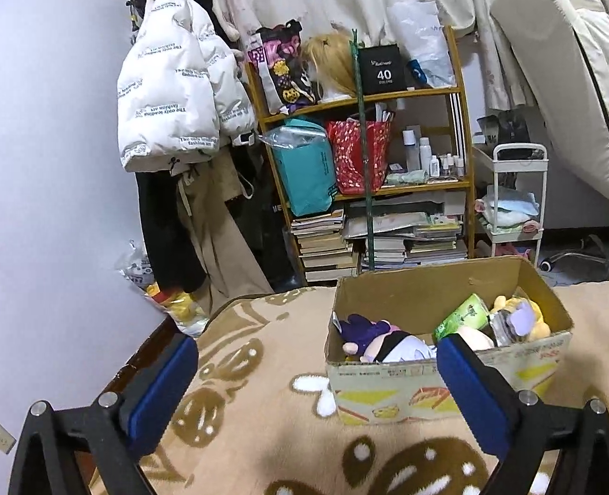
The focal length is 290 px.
- front-most of pixel (285, 255), the purple-haired plush doll at (386, 339): The purple-haired plush doll at (386, 339).
- distance from camera to the green packet at (461, 318): 30.5 cm.
- closer one (pixel (471, 381), the patterned blanket at (247, 455)): Pixel (471, 381).
- the open cardboard box at (383, 389) depth estimate: 23.2 cm.
- lens-to-yellow plush at (542, 331) distance: 21.5 cm.
- proximity winner pixel (448, 183) vs pixel (417, 211): Pixel (448, 183).
- front-most of pixel (206, 261), pixel (365, 173): Pixel (365, 173).
